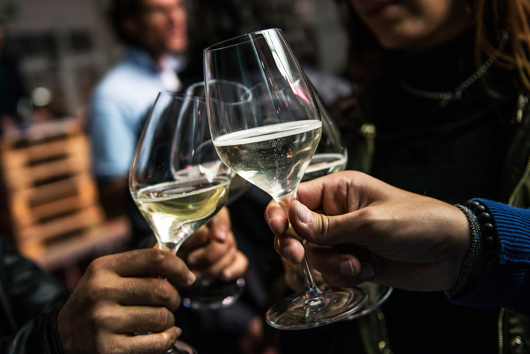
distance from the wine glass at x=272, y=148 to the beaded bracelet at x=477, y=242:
168 millimetres
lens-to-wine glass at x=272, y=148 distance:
441 millimetres
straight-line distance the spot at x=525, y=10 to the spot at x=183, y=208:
415 millimetres
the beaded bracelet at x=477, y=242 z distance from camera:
471 millimetres
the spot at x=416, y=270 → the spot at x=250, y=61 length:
202 millimetres
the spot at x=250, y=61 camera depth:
451 millimetres
